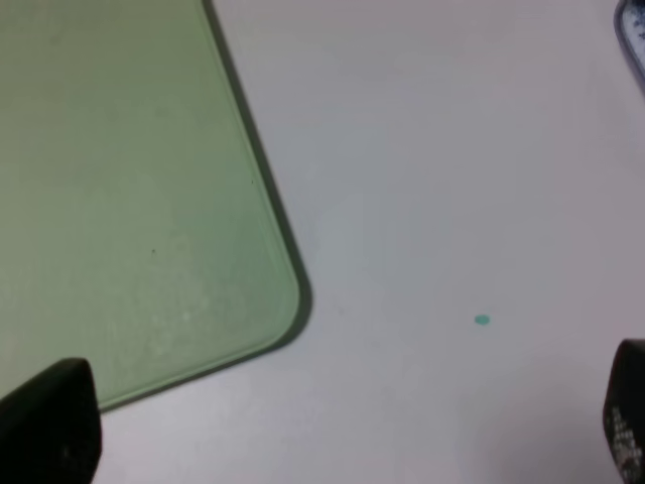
Tell me how far into the scene the light-green tray at <121, 202> sits, measured from the camera. Use inches. 16.1 in.
Tell me how far into the scene the point at <21, 344> sits, measured from the camera. Use inches. 15.6 in.
Tell me how far into the scene the point at <327, 161> sits, measured from the camera. Use inches. 15.6 in.
Tell me how far into the scene the point at <356, 369> sits, measured from the camera. Use inches. 14.5 in.
Tell me how far into the scene the point at <353, 377> sits, measured from the camera. Use inches. 14.4 in.
Tell me how far into the scene the point at <527, 223> sits, measured from the camera. Use inches. 14.6 in.
From the camera, how far is the point at <309, 273>, in inches? 15.0 in.
How far away does the point at <577, 74> sit from the point where this was shot, in inches? 15.1 in.
